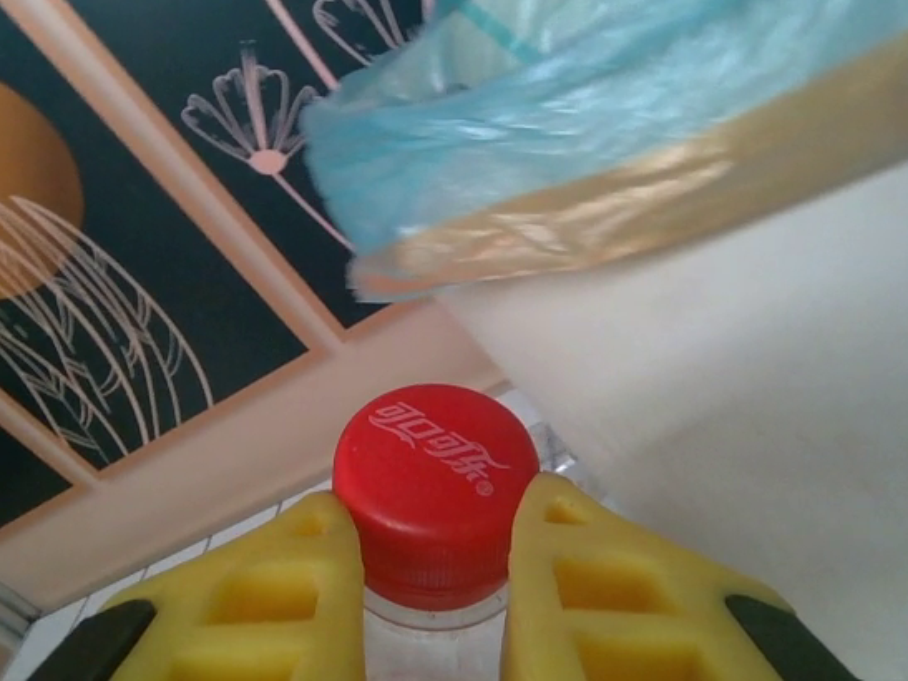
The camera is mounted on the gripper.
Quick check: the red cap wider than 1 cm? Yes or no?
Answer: yes
